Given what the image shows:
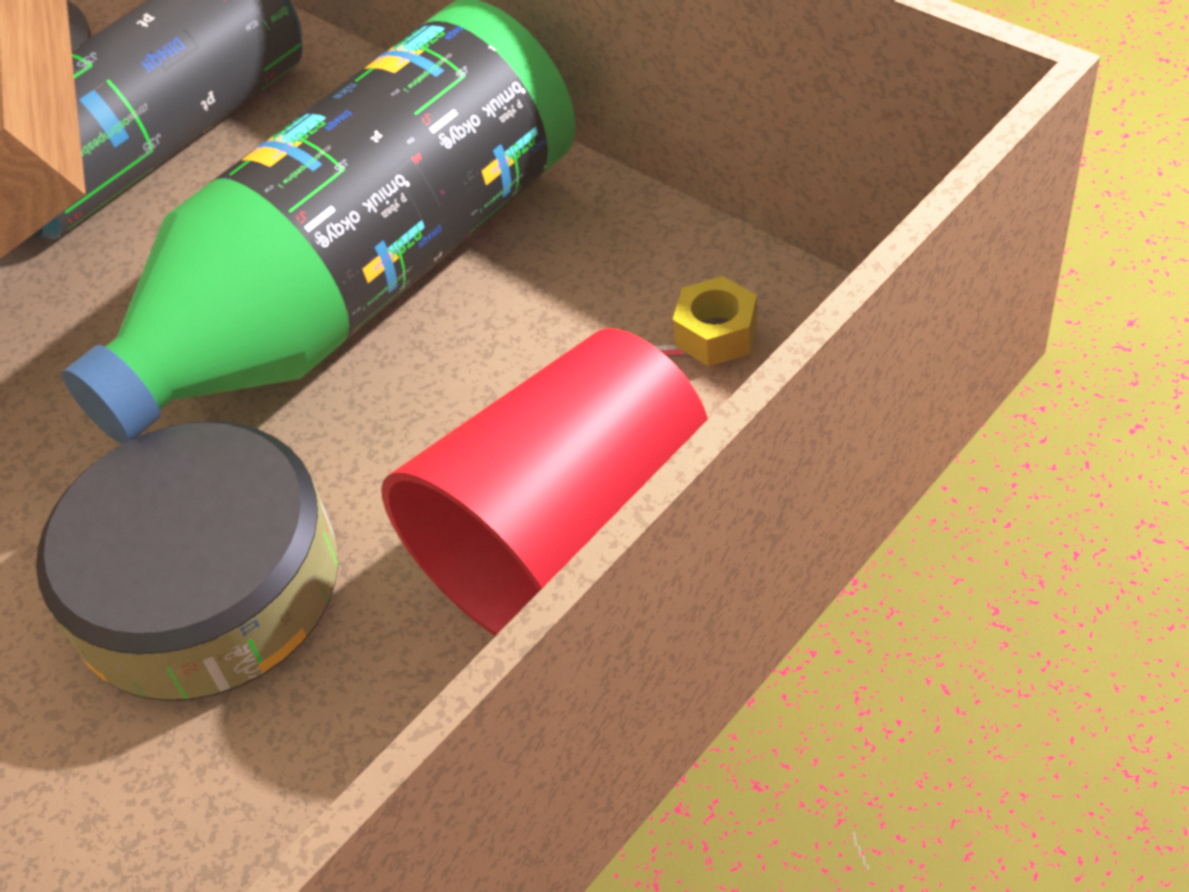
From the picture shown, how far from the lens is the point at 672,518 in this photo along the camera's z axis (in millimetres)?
345

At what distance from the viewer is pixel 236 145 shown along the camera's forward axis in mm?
622

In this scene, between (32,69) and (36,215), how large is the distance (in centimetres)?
5.5

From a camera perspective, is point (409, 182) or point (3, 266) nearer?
point (409, 182)

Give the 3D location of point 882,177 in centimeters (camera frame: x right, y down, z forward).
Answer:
(9.3, -8.7, 49.9)

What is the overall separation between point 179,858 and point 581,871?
114 mm

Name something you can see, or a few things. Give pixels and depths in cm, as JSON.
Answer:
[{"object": "cup", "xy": [540, 473], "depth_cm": 41.8}, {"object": "bottle", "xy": [332, 217], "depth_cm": 49.3}]

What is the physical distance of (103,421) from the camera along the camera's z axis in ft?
1.60

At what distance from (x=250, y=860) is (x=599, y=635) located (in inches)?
5.68

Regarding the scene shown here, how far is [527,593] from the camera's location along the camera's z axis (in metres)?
0.46

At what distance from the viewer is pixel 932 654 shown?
446 mm

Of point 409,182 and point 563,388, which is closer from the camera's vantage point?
point 563,388

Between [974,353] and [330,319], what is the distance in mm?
203

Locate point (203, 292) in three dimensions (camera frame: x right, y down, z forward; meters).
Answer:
(-0.122, -0.048, 0.480)

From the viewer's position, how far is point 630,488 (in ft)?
1.42

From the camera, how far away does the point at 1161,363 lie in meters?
0.51

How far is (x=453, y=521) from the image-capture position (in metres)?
0.47
